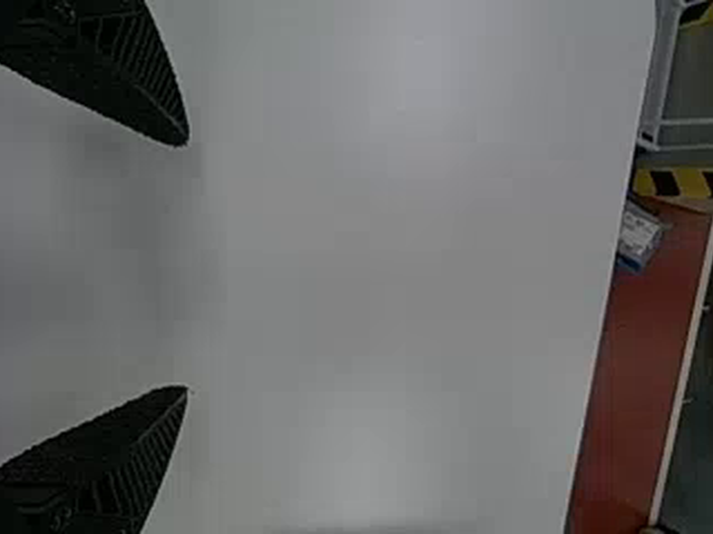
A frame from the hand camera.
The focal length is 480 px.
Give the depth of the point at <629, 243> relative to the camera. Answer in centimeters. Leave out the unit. 173.3
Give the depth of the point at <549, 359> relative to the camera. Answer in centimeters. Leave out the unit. 36.1
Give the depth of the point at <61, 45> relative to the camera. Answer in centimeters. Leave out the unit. 12.5
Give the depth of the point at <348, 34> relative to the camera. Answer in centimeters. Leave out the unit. 23.2
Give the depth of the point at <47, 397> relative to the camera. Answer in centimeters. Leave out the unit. 19.1
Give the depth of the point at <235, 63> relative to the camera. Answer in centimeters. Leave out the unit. 20.7
